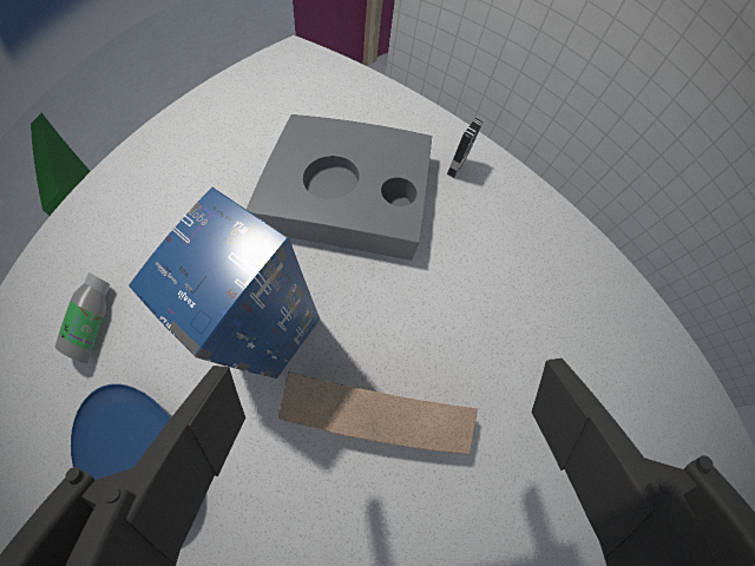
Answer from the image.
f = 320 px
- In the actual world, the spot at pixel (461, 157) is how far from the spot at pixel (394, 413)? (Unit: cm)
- 25.9 cm
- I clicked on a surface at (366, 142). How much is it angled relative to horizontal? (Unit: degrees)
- 0 deg
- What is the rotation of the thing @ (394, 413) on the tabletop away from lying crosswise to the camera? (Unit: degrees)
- 11 deg
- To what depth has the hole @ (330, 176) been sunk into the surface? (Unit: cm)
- 1.6 cm
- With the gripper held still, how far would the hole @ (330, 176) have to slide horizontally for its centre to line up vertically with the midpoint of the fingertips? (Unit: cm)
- 19.9 cm
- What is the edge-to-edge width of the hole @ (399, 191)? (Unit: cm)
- 3.4 cm
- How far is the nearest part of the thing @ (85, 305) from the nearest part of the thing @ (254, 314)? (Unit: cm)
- 15.4 cm
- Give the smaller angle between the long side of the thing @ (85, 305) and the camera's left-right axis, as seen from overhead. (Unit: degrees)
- 75 deg
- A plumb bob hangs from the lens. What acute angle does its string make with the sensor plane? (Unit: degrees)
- 70 deg
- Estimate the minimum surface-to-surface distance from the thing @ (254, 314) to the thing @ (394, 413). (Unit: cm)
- 1.3 cm
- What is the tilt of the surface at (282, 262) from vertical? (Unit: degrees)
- 0 deg
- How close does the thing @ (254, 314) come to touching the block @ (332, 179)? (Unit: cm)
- 5.2 cm
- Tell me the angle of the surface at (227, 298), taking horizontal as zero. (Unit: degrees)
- 1 deg
